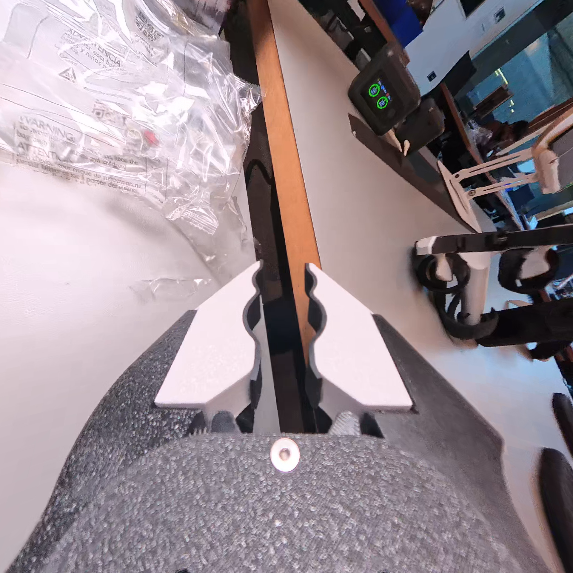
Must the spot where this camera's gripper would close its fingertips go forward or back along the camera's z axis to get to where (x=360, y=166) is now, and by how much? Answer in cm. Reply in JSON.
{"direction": "forward", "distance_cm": 11.1}

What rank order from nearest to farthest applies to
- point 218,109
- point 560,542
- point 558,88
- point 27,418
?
1. point 27,418
2. point 218,109
3. point 560,542
4. point 558,88

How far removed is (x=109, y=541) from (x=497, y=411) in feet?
1.37

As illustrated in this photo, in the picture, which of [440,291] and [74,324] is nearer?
[74,324]

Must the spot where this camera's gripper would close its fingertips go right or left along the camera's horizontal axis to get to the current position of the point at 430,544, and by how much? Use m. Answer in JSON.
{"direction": "right", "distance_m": 0.023}

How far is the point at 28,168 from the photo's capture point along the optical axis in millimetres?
132

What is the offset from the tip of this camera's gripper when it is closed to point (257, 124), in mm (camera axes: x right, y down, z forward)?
(-30, -152, 94)

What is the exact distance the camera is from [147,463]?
0.05 meters

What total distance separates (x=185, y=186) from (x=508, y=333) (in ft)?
1.32

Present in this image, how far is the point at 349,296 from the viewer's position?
0.340 ft

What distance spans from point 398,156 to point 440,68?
224.09 inches

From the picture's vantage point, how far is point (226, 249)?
0.645ft

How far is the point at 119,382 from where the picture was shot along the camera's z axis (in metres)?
0.07

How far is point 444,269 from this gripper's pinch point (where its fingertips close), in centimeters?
18.8

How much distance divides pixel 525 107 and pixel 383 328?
20.483 feet

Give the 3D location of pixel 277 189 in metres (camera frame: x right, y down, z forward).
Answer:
(-0.007, -0.082, 0.202)

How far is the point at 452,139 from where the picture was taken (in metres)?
2.62

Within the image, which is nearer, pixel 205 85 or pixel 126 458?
pixel 126 458

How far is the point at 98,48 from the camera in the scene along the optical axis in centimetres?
12.8

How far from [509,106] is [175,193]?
6.19m

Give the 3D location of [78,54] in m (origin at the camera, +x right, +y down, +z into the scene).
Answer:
(-0.108, -0.120, 0.124)

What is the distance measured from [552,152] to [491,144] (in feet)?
10.79

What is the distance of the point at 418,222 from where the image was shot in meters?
0.34

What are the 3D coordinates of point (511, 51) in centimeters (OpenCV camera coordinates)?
(356.4, -371.5, 380.0)

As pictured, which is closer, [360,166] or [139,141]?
[139,141]

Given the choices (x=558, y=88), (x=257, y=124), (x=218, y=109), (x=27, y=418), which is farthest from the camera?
(x=558, y=88)

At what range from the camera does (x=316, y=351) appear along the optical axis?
77mm
